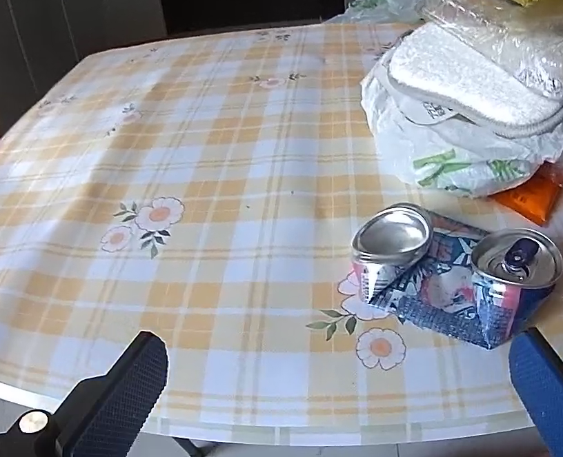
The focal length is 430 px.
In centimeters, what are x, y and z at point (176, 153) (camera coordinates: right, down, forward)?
(-9.8, -6.8, 38.1)

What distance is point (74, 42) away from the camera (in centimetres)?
162.0

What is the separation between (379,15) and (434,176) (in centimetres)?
108.2

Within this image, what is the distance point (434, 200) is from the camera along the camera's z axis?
11.63 inches

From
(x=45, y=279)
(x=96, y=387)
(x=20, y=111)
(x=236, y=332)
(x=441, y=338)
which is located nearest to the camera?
(x=96, y=387)

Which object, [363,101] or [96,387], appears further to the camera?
[363,101]

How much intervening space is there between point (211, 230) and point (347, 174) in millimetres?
114

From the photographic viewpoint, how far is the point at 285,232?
0.29 m

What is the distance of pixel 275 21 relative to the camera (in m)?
1.93

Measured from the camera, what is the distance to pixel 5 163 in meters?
0.42

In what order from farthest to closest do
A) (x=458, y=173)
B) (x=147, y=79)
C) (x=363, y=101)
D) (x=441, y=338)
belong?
(x=147, y=79)
(x=363, y=101)
(x=458, y=173)
(x=441, y=338)

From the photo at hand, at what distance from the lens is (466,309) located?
0.717ft

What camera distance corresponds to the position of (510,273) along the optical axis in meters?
0.20

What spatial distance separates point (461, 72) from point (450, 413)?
220 mm

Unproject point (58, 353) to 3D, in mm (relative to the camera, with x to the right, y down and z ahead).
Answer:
(-144, 80, 236)

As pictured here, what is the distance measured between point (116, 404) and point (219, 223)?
0.22m

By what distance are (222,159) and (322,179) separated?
94mm

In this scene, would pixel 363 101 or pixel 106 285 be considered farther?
pixel 363 101

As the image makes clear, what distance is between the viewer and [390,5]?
1.14 meters

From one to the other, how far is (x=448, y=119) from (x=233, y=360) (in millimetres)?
209

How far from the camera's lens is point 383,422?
0.617 feet

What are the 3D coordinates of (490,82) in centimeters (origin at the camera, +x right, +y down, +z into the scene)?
(13.6, -9.7, 24.3)

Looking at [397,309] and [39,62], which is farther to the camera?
[39,62]
